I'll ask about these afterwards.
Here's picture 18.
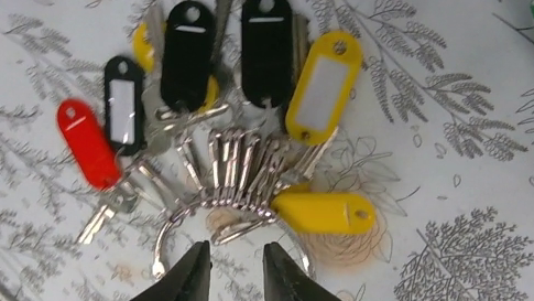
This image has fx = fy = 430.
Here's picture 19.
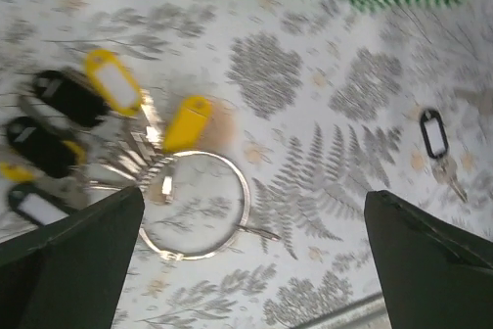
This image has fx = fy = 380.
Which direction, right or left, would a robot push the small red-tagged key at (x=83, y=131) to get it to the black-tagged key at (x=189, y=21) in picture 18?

right

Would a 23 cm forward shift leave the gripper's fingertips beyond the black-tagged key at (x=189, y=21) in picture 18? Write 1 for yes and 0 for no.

1

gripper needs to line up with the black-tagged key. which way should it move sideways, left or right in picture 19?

left

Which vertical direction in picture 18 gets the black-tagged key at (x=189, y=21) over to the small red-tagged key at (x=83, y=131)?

down

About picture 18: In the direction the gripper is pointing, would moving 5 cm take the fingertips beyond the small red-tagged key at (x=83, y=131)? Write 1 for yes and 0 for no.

0

